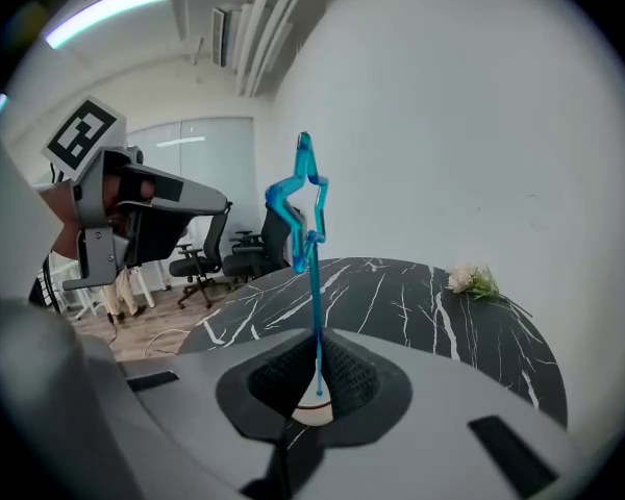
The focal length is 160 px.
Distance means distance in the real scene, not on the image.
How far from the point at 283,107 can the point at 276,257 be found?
1.75 metres

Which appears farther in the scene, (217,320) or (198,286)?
(198,286)

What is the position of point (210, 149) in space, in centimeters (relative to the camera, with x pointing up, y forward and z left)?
(146.7, 187.0, 149.7)

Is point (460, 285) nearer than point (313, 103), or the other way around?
point (460, 285)

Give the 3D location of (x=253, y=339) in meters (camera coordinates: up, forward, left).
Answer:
(-0.189, 0.300, 0.126)

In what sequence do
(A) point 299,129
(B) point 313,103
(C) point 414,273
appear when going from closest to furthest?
1. (C) point 414,273
2. (B) point 313,103
3. (A) point 299,129

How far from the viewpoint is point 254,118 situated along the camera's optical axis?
1.96 m

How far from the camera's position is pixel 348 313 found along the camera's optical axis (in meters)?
0.36

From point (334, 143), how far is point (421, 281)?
93.8cm

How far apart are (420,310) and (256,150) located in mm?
2753

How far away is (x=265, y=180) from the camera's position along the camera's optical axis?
2.28 m

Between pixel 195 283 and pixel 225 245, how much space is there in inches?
29.75

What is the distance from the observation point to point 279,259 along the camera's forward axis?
1711 mm

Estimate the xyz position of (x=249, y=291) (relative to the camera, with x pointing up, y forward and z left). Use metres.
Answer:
(-0.135, 0.493, 0.207)

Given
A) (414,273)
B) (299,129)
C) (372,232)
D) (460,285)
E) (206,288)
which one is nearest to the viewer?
(460,285)

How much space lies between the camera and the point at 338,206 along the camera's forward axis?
1015 millimetres

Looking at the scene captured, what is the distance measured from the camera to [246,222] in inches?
96.88

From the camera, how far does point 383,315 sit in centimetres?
33.4

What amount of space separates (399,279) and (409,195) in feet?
1.17

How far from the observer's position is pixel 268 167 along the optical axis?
2.19 m

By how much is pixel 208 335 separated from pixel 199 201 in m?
0.33

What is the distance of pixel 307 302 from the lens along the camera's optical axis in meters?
0.41

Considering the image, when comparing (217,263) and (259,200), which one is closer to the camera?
(217,263)
